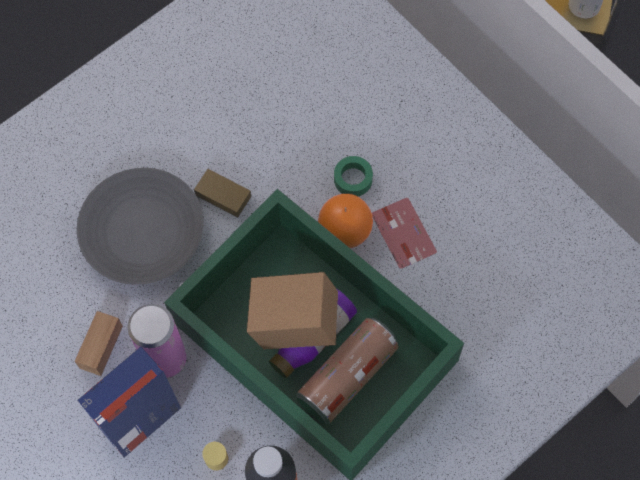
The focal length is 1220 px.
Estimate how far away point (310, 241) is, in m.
1.53
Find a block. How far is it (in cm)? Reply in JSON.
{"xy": [98, 343], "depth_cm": 148.7}
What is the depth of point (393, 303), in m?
1.48
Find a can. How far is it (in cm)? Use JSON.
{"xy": [347, 370], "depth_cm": 144.7}
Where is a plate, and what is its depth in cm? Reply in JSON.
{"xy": [139, 226], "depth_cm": 157.6}
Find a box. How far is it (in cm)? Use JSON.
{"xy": [293, 311], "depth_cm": 141.9}
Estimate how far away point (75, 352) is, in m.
1.52
